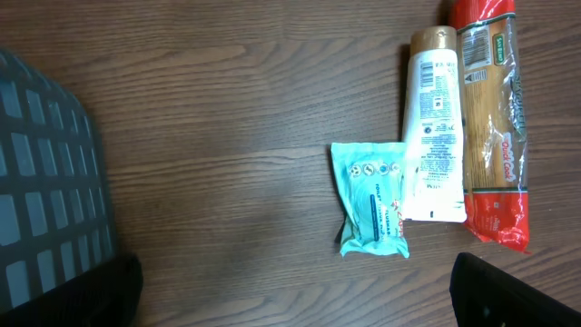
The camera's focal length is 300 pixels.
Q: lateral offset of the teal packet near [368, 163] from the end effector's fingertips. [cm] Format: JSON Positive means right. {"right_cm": 8.3}
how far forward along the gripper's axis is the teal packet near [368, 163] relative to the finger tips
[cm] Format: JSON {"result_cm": 22.1}
